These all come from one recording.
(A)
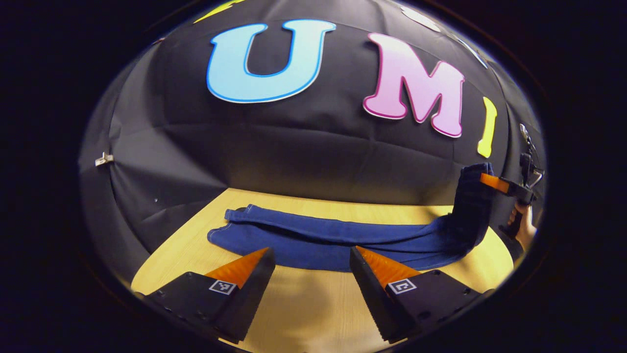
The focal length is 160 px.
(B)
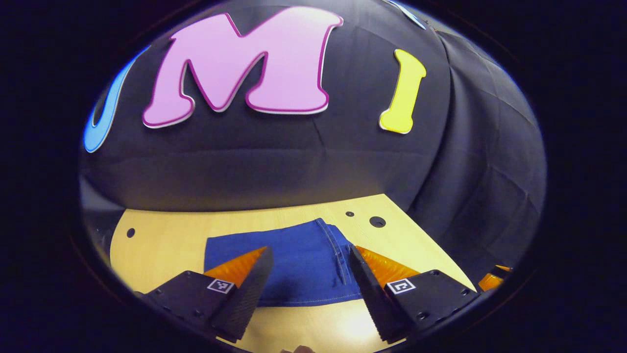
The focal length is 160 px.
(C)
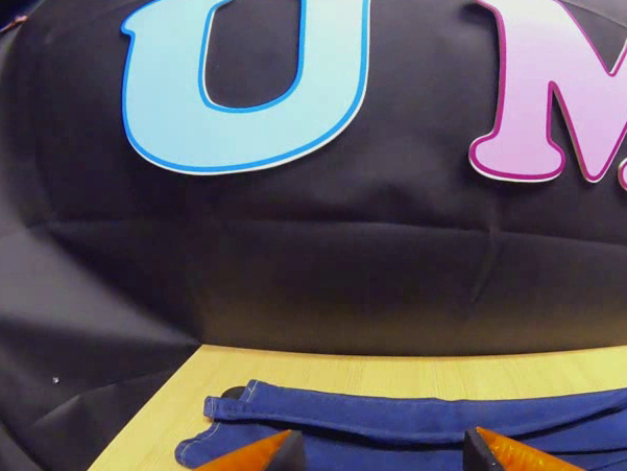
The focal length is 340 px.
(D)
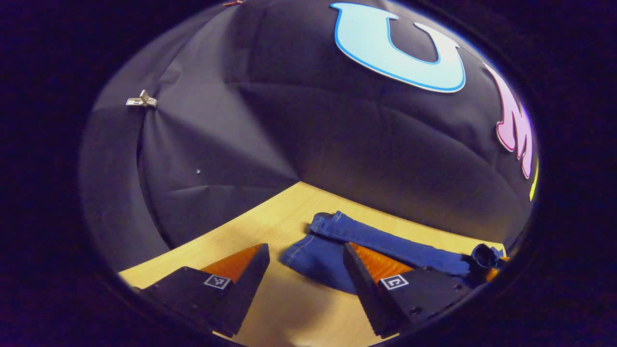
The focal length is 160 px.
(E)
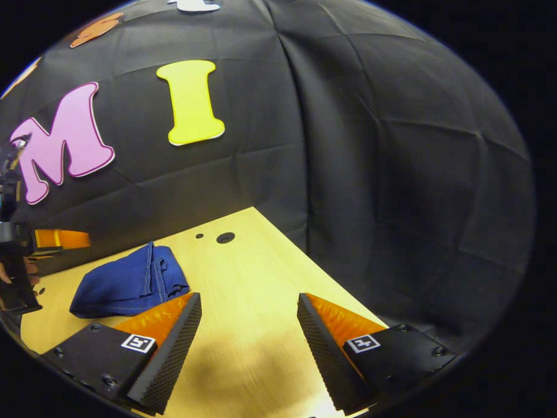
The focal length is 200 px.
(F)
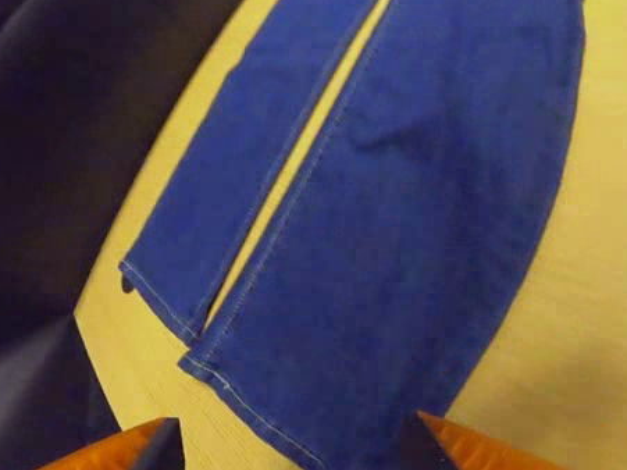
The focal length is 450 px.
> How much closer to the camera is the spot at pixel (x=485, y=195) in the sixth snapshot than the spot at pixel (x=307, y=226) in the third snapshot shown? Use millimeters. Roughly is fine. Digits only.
173
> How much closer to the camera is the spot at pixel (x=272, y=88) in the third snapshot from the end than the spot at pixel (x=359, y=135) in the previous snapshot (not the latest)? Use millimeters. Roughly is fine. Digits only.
213
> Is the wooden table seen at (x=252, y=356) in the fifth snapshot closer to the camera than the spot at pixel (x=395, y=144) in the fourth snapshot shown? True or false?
True.
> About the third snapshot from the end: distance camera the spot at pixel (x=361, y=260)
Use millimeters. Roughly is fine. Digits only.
109
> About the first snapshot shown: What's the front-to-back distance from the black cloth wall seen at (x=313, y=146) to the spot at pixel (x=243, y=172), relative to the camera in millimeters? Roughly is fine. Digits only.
88
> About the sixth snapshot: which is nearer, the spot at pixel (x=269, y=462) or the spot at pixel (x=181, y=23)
spot at pixel (x=269, y=462)
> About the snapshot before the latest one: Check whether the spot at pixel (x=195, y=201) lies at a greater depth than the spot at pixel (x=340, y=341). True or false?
True.
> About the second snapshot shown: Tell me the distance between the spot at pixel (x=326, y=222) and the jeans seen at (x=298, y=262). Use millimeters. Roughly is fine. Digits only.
169
